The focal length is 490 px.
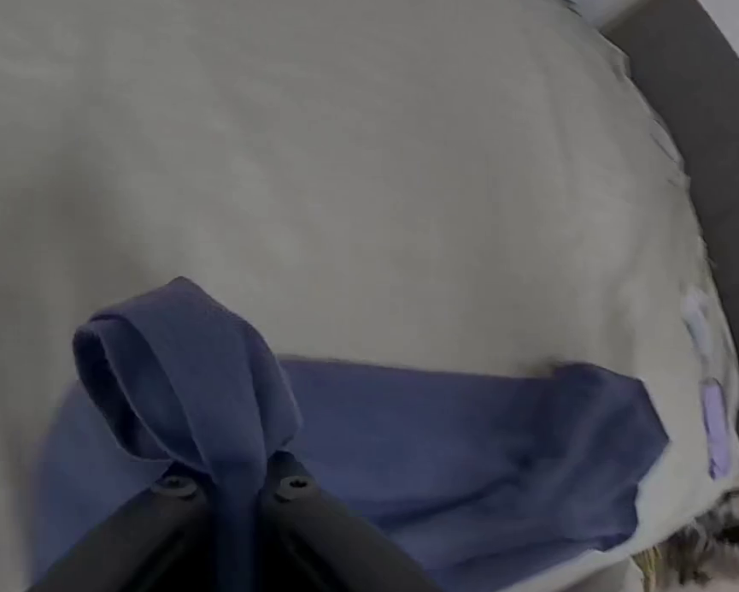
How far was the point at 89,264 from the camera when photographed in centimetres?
21.4

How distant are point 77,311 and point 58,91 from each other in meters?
0.137

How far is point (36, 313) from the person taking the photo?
19.1 centimetres

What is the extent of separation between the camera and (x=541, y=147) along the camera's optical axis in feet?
1.871

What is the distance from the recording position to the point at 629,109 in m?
0.915

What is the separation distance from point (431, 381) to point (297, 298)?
112mm

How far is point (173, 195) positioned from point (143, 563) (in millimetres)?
229

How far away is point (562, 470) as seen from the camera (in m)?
0.343

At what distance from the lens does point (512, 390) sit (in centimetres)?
37.6

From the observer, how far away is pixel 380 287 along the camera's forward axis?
1.100ft

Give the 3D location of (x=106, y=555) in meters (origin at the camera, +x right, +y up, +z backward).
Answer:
(-0.039, -0.044, -0.063)

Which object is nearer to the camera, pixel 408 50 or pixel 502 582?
pixel 502 582

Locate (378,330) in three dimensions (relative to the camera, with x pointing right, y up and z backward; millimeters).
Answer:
(6, -23, -322)

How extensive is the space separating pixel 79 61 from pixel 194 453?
0.265 meters

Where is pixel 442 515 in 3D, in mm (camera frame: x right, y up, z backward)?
(52, -139, -293)

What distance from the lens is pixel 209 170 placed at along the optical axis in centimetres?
27.5

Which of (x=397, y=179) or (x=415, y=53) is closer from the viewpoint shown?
(x=397, y=179)

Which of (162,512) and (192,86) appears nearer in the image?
(162,512)

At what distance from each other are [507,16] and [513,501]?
2.314ft

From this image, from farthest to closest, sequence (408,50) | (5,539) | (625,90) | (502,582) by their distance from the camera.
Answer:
(625,90) > (408,50) > (502,582) > (5,539)

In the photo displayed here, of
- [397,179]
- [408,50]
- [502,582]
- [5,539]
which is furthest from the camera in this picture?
[408,50]

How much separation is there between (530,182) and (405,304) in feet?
0.875

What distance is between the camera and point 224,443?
10.0 cm
